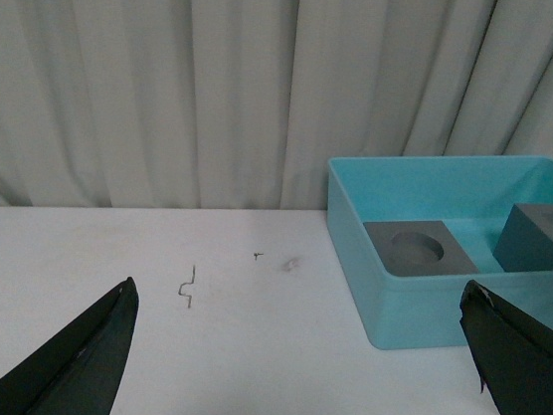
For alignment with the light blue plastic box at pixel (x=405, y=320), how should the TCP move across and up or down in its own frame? It's 13 centimetres to the right and 21 centimetres down.
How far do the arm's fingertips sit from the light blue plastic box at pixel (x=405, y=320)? It measures 31 centimetres.
